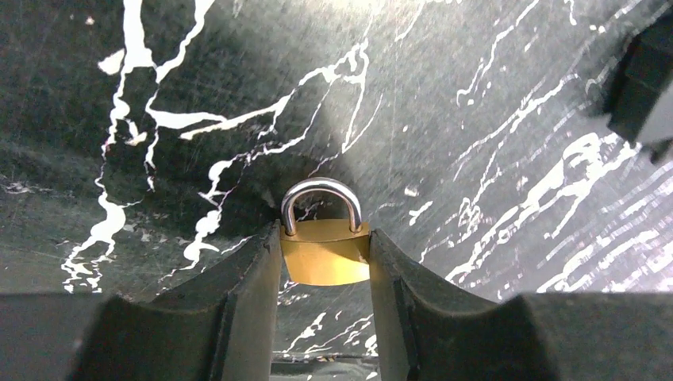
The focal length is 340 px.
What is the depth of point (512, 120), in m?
0.154
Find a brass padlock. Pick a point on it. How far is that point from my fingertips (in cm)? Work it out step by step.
Where the fingertips would meet: pixel (324, 234), depth ≈ 14.9 cm
Brass padlock: pixel (325, 258), depth ≈ 14.0 cm
Forward = object depth − fingertip depth = 14.0 − 14.9 = -0.9 cm
Right of the fingertips ≈ 0.1 cm
Down from the fingertips ≈ 0.9 cm
Total distance = √(forward² + right² + down²) = √((-0.9)² + 0.1² + 0.9²) = 1.3 cm
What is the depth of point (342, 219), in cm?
15.0
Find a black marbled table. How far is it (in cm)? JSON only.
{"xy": [492, 103], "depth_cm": 14.3}
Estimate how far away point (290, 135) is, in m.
0.122
